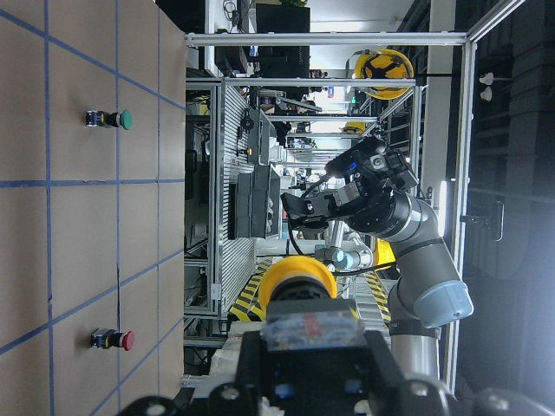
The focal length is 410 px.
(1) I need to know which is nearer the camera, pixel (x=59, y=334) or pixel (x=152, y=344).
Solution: pixel (x=59, y=334)
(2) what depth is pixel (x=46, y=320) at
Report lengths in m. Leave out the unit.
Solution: 0.649
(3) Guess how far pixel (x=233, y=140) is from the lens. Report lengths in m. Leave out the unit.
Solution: 1.918
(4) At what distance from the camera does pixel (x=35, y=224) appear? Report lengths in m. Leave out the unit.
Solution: 0.625
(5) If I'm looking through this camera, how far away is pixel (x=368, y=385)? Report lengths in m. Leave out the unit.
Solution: 0.139
